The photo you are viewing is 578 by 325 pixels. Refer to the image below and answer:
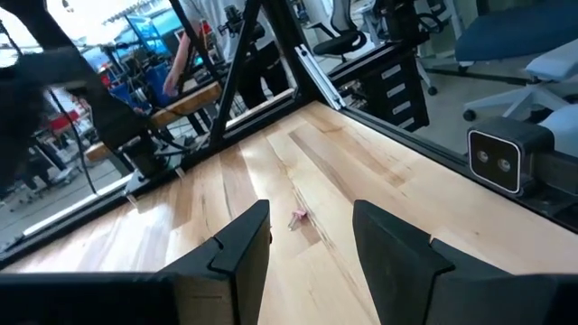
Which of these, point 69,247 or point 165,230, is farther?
point 69,247

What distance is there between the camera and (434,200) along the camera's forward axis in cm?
25.9

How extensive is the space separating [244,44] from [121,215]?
0.398 meters

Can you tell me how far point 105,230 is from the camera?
0.524m

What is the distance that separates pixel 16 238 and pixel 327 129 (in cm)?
70.8

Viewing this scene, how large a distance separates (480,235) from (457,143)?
161.5cm

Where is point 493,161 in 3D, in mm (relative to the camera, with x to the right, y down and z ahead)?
(154, -3, 220)

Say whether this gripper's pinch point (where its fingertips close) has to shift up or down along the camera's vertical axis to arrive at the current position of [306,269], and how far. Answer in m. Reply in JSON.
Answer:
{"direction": "down", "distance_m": 0.073}

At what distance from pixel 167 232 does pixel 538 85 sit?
1.867 metres

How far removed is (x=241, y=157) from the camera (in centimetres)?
53.2

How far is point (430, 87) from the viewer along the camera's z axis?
231.2 centimetres

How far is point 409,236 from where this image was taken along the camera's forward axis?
0.075m

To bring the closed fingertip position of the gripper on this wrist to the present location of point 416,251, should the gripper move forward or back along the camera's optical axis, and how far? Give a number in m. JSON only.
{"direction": "back", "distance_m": 0.042}

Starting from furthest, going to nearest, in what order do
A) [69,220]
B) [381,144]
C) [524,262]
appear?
1. [69,220]
2. [381,144]
3. [524,262]

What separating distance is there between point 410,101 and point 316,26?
3.183 m

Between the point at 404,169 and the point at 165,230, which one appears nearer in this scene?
the point at 404,169

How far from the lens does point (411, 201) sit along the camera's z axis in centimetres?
27.0

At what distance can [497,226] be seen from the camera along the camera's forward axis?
0.702 ft

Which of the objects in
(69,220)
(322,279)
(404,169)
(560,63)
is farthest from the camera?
(560,63)

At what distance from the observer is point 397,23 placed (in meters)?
0.610

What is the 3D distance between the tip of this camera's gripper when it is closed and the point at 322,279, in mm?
153

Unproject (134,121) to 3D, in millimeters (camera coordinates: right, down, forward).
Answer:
(-297, -82, 550)

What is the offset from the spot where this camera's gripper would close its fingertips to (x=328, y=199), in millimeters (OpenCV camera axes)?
(31, 20, 215)

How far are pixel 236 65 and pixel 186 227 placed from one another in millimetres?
315

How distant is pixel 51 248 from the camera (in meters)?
0.567

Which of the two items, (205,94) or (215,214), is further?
(205,94)

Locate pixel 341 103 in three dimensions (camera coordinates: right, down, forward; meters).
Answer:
(0.092, -0.111, 0.526)
